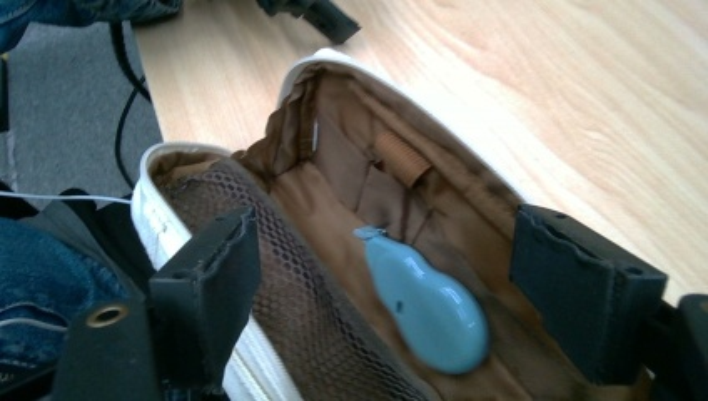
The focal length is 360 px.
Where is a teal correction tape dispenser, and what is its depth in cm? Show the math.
Pixel: (433, 308)
Endpoints: (394, 240), (469, 370)
Span in the image = sqrt((469 - 394)**2 + (370 - 240)**2) = 150 px
Physical span ~ 7.2 cm
Distance from the camera = focal length * physical span / span in the image = 360 * 7.2 / 150 = 17.3 cm
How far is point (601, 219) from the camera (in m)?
0.228
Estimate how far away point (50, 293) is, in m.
0.227
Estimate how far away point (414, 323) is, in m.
0.184
